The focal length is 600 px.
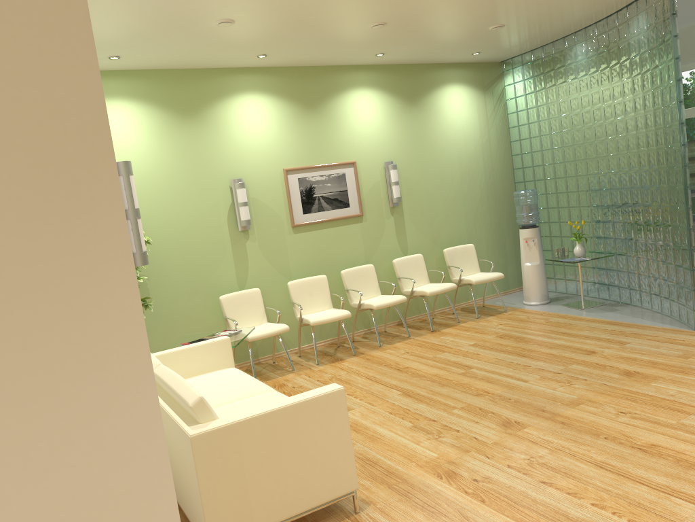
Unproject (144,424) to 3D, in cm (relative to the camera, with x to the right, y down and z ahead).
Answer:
(-80, 65, 239)

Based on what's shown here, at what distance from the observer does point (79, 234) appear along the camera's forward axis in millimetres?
2253

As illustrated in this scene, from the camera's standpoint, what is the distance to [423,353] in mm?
6406

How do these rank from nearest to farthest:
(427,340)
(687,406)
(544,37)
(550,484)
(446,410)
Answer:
(550,484) → (687,406) → (446,410) → (427,340) → (544,37)

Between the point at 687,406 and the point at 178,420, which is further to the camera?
the point at 687,406

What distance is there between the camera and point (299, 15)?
5174 millimetres

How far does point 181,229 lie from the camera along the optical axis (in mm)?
6510

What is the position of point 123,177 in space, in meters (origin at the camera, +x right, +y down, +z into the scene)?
(-1.01, -0.38, 2.72)

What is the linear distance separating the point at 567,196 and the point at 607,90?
1.49m

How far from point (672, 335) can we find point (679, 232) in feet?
3.34

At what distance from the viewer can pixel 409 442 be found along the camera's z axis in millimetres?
4252

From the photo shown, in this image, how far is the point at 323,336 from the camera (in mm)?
7397

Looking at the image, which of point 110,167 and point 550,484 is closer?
point 110,167

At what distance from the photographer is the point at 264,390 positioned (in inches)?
167

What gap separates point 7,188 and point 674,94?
5.72 m

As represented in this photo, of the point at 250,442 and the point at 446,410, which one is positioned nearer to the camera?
the point at 250,442

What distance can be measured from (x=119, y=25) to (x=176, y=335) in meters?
3.18

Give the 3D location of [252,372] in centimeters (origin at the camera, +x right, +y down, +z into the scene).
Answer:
(-105, 122, 662)

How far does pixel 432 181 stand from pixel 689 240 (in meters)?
3.30

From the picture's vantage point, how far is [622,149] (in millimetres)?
6935

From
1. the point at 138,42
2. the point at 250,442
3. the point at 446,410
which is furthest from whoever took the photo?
the point at 138,42

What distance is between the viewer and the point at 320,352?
706 cm

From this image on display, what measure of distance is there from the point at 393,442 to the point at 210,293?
3.17 meters
